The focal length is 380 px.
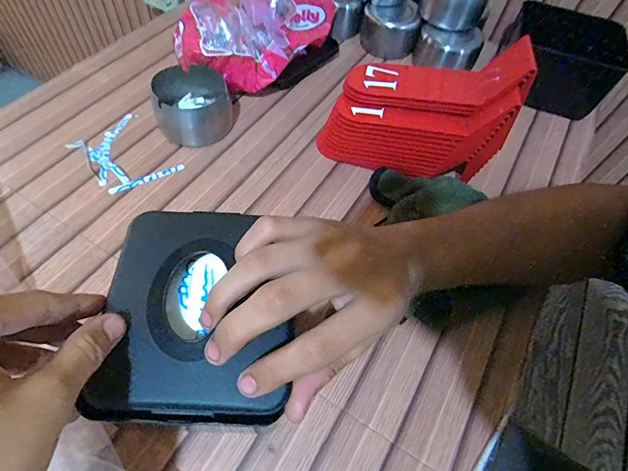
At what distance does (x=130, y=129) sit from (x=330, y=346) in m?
0.364

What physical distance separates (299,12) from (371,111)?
0.711 ft

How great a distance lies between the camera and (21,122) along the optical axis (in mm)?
419

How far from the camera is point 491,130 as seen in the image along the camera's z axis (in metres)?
0.346

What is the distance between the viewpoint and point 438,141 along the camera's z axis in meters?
0.373

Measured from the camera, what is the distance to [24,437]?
13.6 centimetres

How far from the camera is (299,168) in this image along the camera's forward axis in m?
0.418

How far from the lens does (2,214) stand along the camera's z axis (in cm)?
35.2

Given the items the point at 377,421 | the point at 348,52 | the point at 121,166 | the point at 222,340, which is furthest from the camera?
the point at 348,52

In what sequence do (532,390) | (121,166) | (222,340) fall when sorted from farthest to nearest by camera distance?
(532,390)
(121,166)
(222,340)

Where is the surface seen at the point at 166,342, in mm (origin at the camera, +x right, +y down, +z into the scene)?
(-84, 61, 215)

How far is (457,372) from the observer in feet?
1.032

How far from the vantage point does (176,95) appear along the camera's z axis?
448mm

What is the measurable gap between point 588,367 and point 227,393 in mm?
649

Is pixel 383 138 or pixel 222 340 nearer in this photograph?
pixel 222 340

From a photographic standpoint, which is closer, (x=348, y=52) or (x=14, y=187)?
(x=14, y=187)

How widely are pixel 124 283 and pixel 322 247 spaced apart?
4.90 inches

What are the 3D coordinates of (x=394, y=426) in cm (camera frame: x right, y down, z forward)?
(6.0, 14.4, 28.8)

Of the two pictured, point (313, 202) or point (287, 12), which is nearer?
point (313, 202)

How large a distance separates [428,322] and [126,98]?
1.386 ft

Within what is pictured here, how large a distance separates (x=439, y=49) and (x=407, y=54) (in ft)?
0.159

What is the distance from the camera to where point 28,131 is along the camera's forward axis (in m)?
0.415

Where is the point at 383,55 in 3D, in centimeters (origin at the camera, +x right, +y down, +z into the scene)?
(9.9, -25.8, 55.2)
